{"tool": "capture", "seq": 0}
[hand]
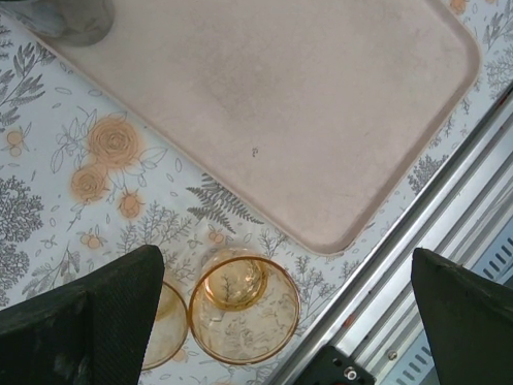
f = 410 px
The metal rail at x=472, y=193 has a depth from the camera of 419 mm.
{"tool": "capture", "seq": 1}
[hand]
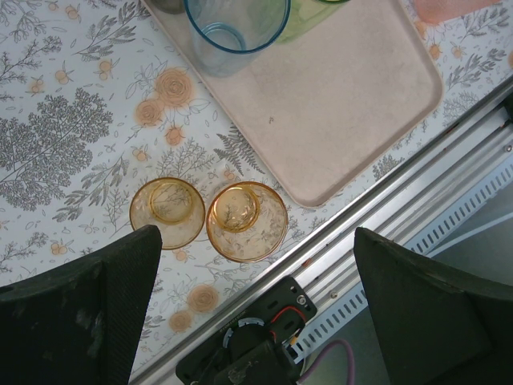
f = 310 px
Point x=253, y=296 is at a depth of 424 mm.
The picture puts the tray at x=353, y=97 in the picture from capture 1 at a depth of 414 mm.
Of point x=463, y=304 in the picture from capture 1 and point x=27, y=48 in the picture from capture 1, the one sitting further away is point x=27, y=48 in the picture from capture 1.
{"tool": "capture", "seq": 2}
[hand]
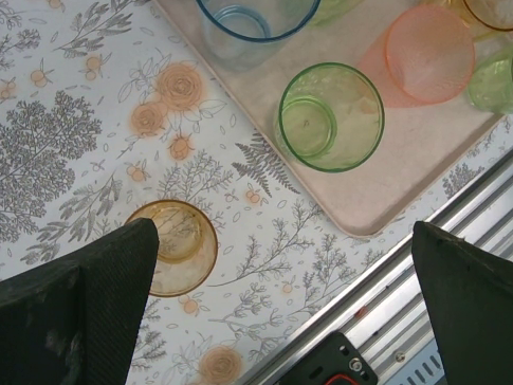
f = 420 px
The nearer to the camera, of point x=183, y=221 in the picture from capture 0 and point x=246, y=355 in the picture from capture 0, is point x=246, y=355 in the picture from capture 0.
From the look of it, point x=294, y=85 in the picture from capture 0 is 375 mm from the camera.
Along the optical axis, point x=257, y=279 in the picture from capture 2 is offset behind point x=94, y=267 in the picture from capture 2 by 300 mm.
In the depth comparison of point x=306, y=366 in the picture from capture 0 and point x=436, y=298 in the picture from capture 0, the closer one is point x=436, y=298 in the picture from capture 0.
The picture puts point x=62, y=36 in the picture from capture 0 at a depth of 302 mm.
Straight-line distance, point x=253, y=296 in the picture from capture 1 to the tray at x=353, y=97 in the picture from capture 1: 298 mm.
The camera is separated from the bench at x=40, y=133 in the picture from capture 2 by 370 mm.
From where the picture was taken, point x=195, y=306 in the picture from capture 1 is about 409 mm away.
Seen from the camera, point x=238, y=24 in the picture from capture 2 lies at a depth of 378 mm.
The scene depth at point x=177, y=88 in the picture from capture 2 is 383 mm.
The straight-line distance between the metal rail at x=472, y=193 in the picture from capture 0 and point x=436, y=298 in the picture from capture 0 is 350 mm.
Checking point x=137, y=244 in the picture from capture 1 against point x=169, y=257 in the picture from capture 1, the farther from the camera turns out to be point x=169, y=257 in the picture from capture 1.
